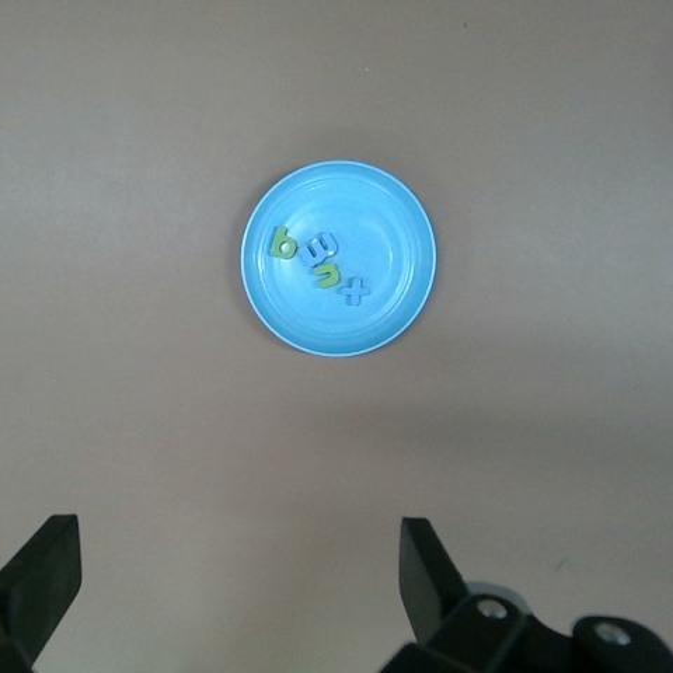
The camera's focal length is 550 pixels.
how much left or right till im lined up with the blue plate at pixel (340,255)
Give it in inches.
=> 3.1 inches right
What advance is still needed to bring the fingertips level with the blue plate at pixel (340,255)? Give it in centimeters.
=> Approx. 42.3 centimeters
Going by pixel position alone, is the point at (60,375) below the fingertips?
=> No
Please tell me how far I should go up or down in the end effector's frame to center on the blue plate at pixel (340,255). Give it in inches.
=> 4.6 inches up
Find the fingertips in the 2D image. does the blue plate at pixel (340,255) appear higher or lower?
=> Higher
